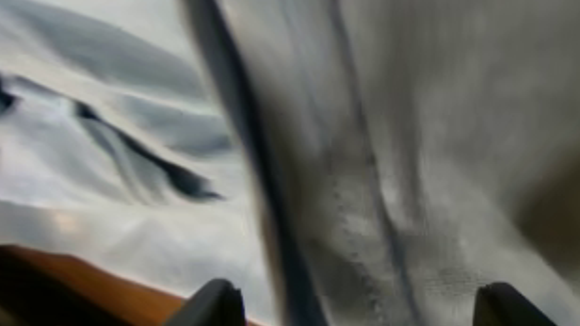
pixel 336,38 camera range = 9.6 centimetres
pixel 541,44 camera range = 8.2 centimetres
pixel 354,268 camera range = 11.7 centimetres
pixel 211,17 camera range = 10.3 centimetres
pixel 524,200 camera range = 9.9 centimetres
